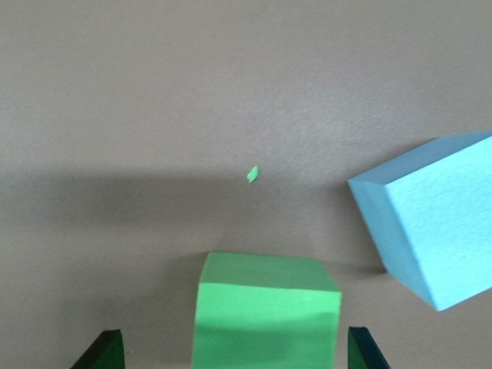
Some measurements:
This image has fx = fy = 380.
the 3d offset from hand to the blue block at x=457, y=216 in hand frame
Roughly is fine. Spell it out.
Right by four inches, then up by two inches, then back by zero inches
Depth to the green block at x=265, y=348, please. Roughly is fine. Spell it out.
Six inches
Is the green block at x=265, y=348 right of the gripper or left of it?
Right
